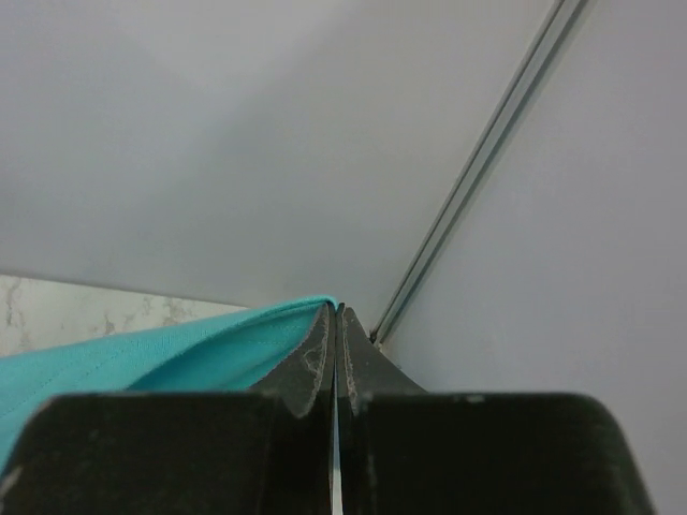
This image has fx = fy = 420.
How much greater is the camera distance to pixel (143, 109) than to pixel (675, 172)? In cm, please. By about 19.8 centimeters.
how far is pixel (143, 109) from pixel (546, 69) in real life
In cm, please. ~51.0 centimeters
Report the point-to-point distance between pixel (170, 262) and pixel (45, 72). In cm, please. I get 33.2 centimeters.
